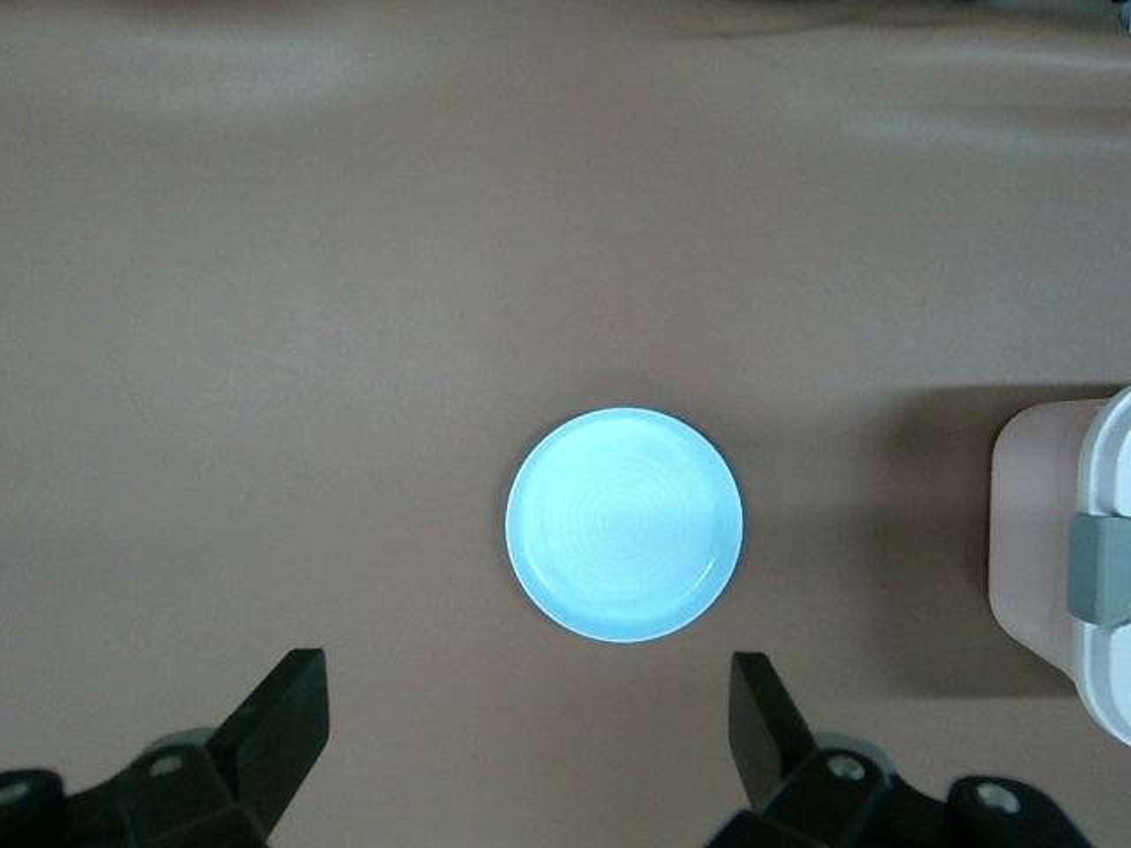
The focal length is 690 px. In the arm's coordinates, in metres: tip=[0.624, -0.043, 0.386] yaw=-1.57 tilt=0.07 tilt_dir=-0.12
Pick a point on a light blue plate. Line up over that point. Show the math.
Light blue plate: pixel (622, 507)
Going straight down, the gripper lands at: (555, 500)
Error right in the image ~ 0.053 m
Error up in the image ~ -0.007 m
Image right, in the arm's axes = (cos(yaw), sin(yaw)) = (cos(-1.57), sin(-1.57)) = (0.001, -1.000)
Image up, in the arm's axes = (-sin(yaw), cos(yaw)) = (1.000, 0.001)
Move = error right * image right + error up * image up = 0.053 * (0.001, -1.000) + (-0.007) * (1.000, 0.001) = (-0.007, -0.053) m
Target = tip + move = (0.624, -0.043) + (-0.007, -0.053) = (0.617, -0.096) m
Length of the move = sqrt((-0.007)**2 + (-0.053)**2) = 0.053 m
Lined up to begin with (within 0.02 m)? 0.053 >= 0.02, so no
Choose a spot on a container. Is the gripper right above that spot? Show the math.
Container: pixel (1062, 454)
Going straight down, the gripper lands at: (555, 500)
Error right in the image ~ 0.336 m
Error up in the image ~ 0.037 m
Image right, in the arm's axes = (cos(yaw), sin(yaw)) = (cos(-1.57), sin(-1.57)) = (0.001, -1.000)
Image up, in the arm's axes = (-sin(yaw), cos(yaw)) = (1.000, 0.001)
Move = error right * image right + error up * image up = 0.336 * (0.001, -1.000) + 0.037 * (1.000, 0.001) = (0.037, -0.336) m
Target = tip + move = (0.624, -0.043) + (0.037, -0.336) = (0.661, -0.379) m
Length of the move = sqrt(0.037**2 + (-0.336)**2) = 0.338 m
Lined up (within 0.02 m)? 0.338 >= 0.02, so no
